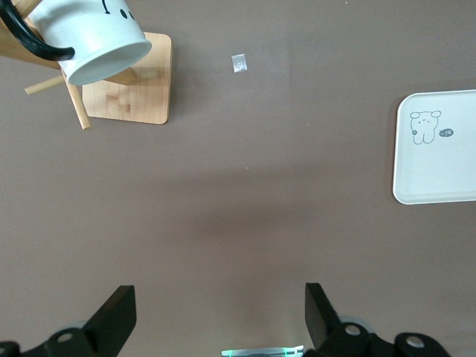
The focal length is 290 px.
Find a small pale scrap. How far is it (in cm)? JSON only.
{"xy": [238, 62], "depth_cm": 52.8}
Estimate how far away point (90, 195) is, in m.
0.587
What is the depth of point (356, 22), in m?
0.512
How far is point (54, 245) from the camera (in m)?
0.612
